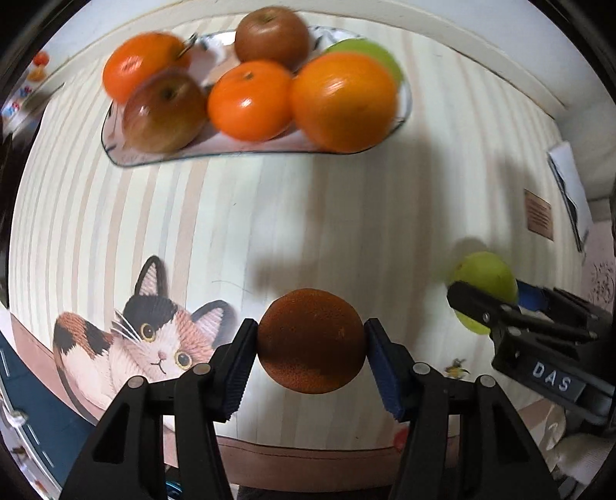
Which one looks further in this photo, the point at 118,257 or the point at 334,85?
the point at 118,257

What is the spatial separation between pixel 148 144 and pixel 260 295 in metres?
0.126

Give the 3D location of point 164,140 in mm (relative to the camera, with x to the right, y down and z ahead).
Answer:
(-89, -74, 111)

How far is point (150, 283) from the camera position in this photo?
0.152 metres

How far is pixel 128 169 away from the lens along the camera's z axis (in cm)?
15.3

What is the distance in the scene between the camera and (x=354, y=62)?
0.089m

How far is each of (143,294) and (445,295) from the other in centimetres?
23.8

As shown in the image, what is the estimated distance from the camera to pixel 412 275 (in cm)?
16.0

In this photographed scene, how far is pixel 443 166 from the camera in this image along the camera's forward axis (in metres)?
0.165

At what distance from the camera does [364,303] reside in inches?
6.23

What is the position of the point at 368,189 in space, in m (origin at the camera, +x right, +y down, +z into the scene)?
(0.043, -0.051, 0.161)

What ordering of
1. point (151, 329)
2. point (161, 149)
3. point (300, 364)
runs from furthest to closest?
point (151, 329)
point (161, 149)
point (300, 364)

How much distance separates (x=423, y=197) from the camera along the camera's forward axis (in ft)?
0.533

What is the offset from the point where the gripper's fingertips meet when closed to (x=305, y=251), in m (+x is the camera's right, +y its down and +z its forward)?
(-0.002, -0.041, 0.027)

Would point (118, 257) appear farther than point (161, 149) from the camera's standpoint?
Yes

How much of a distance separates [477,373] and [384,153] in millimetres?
214

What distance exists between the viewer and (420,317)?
6.29 inches

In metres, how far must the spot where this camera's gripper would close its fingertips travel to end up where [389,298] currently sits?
0.064

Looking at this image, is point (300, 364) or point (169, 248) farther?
point (169, 248)

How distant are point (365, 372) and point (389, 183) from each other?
142 mm

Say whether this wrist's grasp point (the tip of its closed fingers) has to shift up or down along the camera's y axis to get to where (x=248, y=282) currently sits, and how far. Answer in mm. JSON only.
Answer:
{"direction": "up", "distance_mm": 20}

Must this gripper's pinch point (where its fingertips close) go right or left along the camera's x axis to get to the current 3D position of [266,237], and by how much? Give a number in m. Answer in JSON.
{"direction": "left", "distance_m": 0.028}

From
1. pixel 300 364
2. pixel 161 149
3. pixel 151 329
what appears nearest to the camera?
pixel 300 364

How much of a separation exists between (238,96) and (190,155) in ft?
0.221

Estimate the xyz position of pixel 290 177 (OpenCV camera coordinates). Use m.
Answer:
(-0.013, -0.059, 0.159)

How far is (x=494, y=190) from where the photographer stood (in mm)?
167
